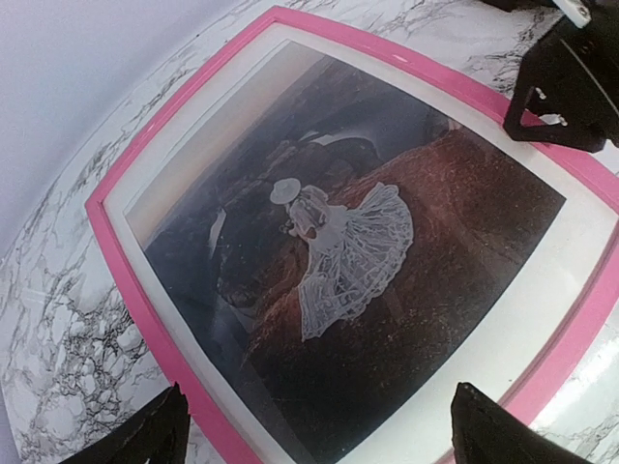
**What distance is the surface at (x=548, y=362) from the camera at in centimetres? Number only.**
15.1

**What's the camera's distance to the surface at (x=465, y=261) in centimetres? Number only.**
18.8

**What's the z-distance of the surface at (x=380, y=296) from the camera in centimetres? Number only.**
19.9

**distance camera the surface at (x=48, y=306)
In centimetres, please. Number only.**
32.5

